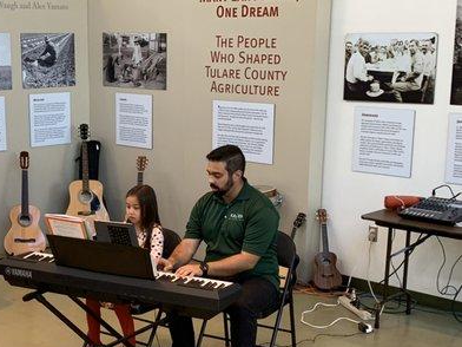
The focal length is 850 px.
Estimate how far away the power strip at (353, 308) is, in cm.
552.7
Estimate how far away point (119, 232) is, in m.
3.830
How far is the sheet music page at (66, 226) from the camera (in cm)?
397.9
